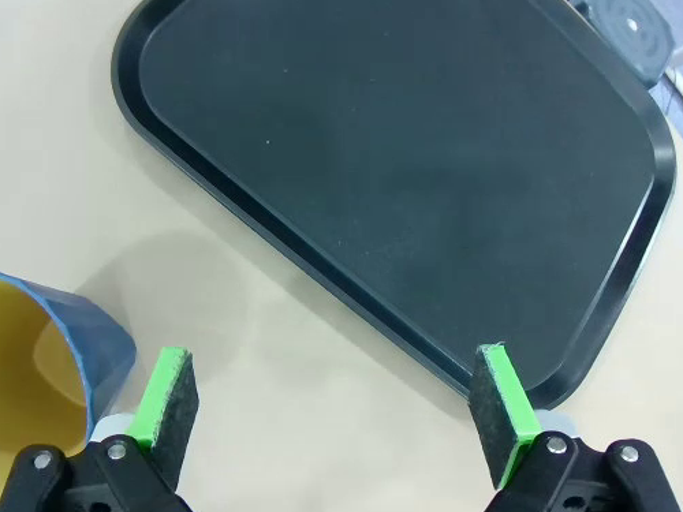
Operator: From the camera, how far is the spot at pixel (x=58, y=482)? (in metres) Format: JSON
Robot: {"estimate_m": 0.08}
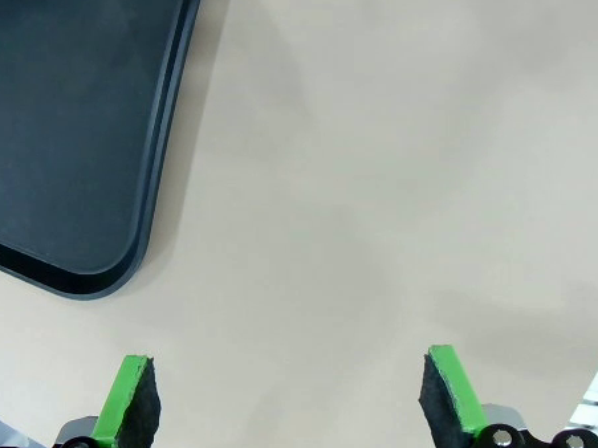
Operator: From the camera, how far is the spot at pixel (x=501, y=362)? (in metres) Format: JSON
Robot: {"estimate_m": 0.28}
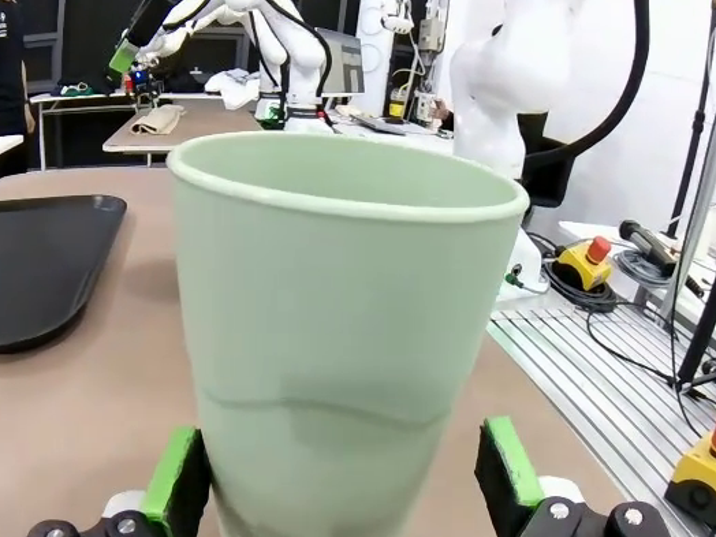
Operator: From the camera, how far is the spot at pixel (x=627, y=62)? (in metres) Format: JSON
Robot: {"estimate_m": 2.55}
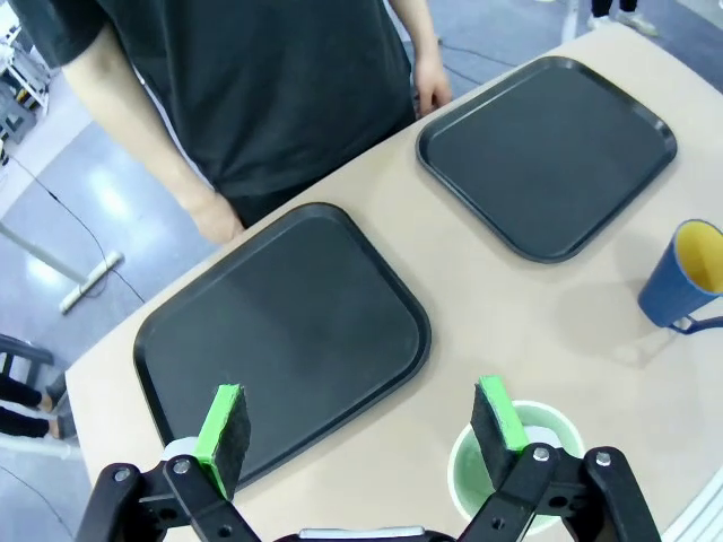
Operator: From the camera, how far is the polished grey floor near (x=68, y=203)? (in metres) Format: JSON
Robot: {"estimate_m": 2.05}
